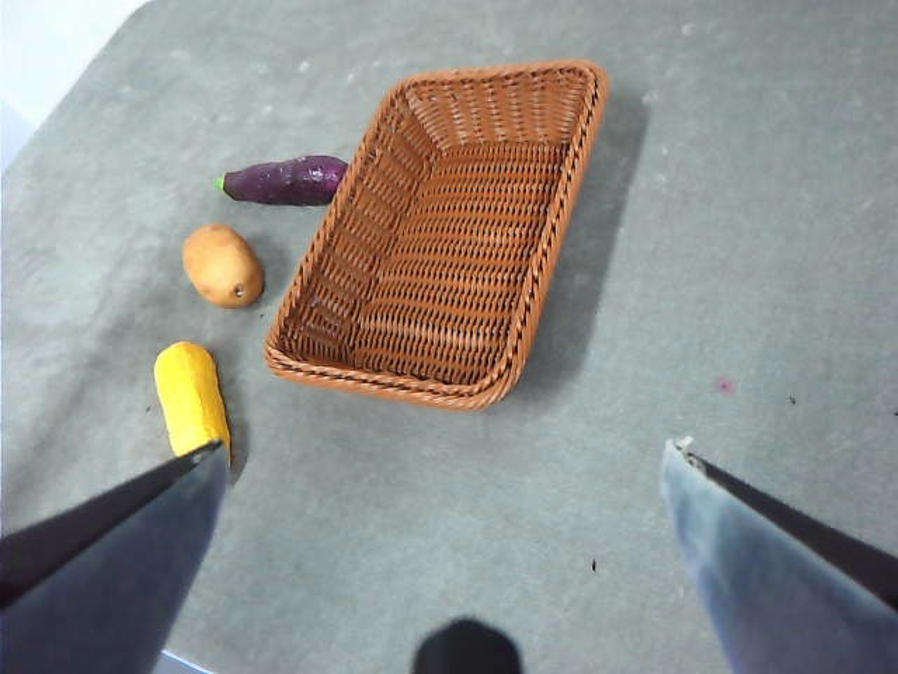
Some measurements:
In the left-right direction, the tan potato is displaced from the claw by 19.5 centimeters to the left.
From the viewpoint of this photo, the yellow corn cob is 48.2 centimeters away.
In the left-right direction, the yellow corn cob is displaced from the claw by 20.3 centimeters to the left.
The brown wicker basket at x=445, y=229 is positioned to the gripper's left.
